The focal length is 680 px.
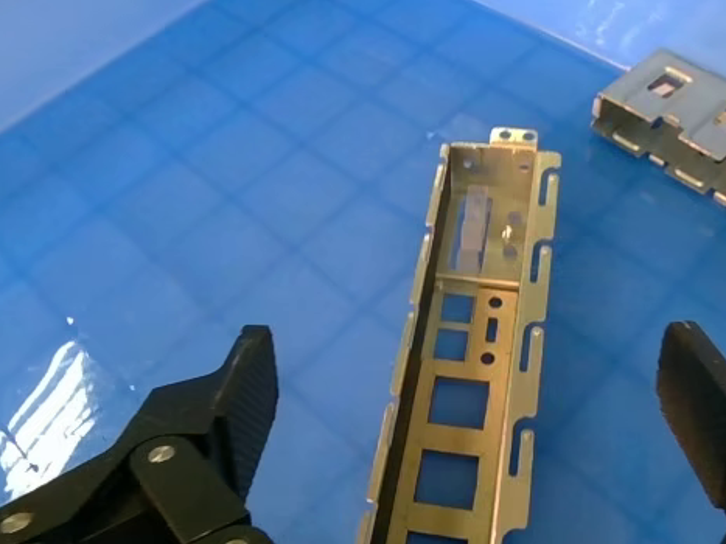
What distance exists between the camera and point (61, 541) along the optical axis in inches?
3.86

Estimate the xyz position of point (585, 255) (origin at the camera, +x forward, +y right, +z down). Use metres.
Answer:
(0.200, 0.067, -0.005)

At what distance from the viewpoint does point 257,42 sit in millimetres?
282

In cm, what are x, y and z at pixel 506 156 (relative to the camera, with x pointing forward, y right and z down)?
(19.9, 4.2, -3.4)

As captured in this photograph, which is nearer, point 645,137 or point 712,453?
point 712,453

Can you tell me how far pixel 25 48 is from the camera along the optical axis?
0.872ft

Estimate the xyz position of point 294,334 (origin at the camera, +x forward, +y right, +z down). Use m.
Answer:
(0.200, -0.019, 0.019)

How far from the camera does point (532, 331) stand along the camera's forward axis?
0.161 m

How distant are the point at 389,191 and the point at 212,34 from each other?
11.7cm

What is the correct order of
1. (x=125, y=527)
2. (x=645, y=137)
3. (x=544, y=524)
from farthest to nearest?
(x=645, y=137)
(x=544, y=524)
(x=125, y=527)

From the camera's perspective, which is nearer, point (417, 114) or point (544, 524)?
point (544, 524)

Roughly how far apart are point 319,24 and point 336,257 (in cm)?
11.8

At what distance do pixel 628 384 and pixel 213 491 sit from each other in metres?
0.119

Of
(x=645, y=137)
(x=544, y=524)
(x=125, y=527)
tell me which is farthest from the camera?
(x=645, y=137)

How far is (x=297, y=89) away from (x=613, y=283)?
14.0 centimetres

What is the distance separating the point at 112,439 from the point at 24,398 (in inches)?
1.28

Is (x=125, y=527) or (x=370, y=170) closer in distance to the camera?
(x=125, y=527)

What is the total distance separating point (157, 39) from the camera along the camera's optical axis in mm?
292

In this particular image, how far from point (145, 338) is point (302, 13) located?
0.510ft

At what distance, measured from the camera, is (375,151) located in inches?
9.37

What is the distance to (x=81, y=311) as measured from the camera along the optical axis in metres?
0.217

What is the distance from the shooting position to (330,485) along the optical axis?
6.77 inches

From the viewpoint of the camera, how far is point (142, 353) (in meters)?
0.205
